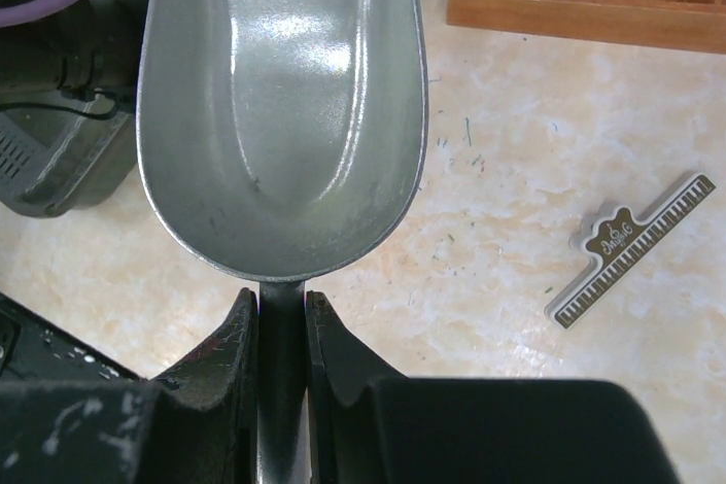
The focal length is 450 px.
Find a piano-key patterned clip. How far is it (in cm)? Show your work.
Location: (622, 237)
Opposite edges: (545, 310), (684, 177)
Apparent size = √((684 - 545)² + (310 - 177)²) = 192 px
True size ≈ 14.0 cm
Depth = focal length · true size / apparent size = 450 · 14.0 / 192 = 32.8 cm
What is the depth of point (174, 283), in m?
0.447
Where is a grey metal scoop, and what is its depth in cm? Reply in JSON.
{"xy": [282, 107], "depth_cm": 15.5}
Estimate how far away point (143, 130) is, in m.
0.130
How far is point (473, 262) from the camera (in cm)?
36.6
